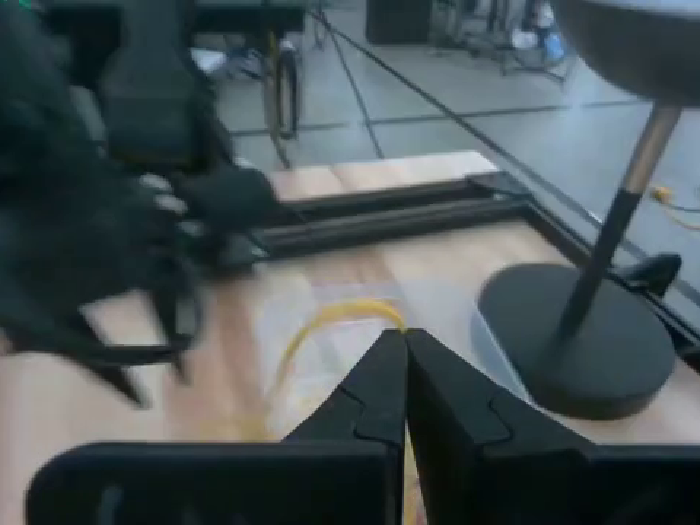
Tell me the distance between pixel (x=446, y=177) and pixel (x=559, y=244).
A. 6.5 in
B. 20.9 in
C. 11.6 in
A
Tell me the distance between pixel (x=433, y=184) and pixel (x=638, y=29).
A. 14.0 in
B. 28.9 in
A
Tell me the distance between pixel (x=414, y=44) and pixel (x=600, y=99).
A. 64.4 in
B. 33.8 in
A
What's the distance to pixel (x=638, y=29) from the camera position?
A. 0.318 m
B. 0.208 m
B
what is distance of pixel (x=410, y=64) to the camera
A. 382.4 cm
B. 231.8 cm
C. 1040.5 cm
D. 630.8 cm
A
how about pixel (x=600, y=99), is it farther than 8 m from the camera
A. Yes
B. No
B
